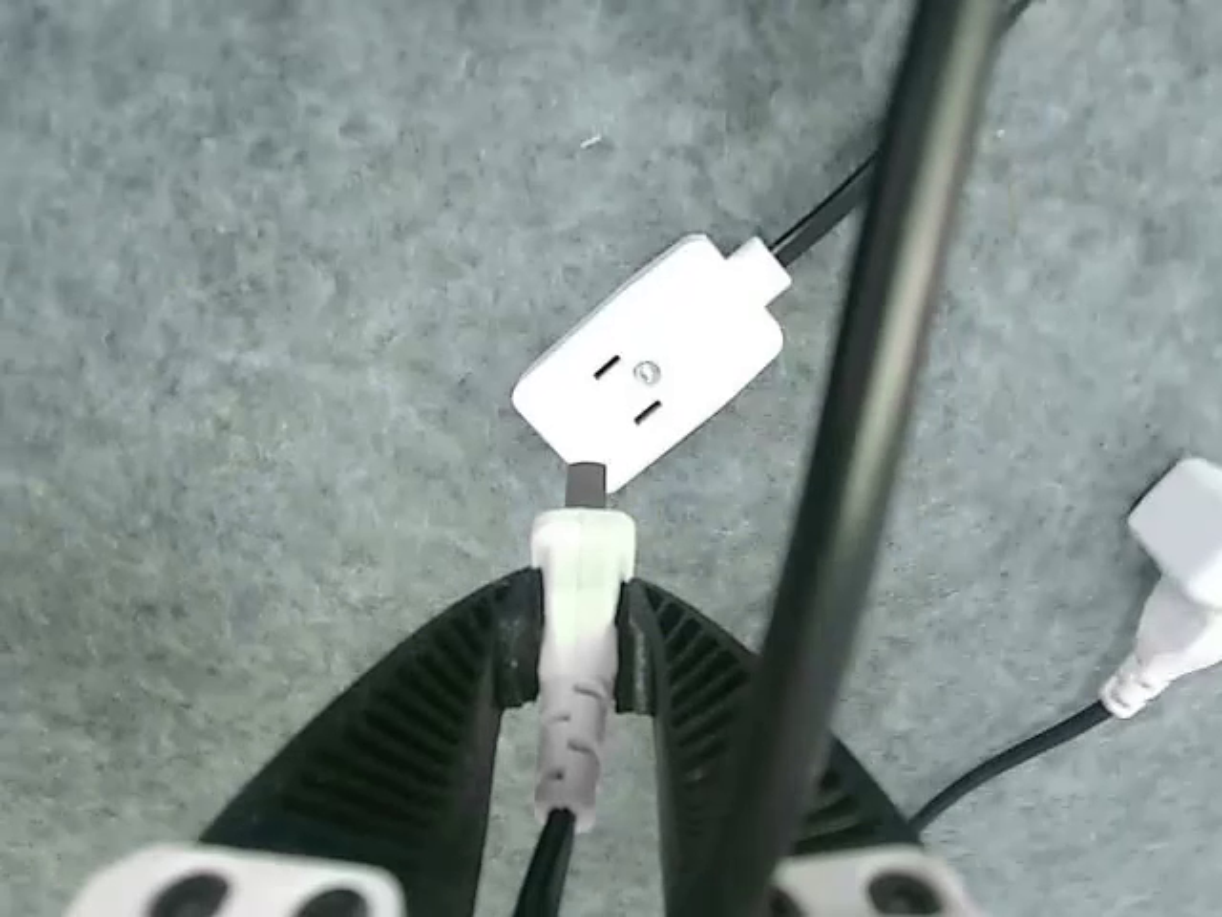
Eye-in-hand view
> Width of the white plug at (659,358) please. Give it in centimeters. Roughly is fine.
About 3 cm.
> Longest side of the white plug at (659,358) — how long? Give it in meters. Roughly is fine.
Looks like 0.06 m.
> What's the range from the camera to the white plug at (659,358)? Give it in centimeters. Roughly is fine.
17 cm or so.
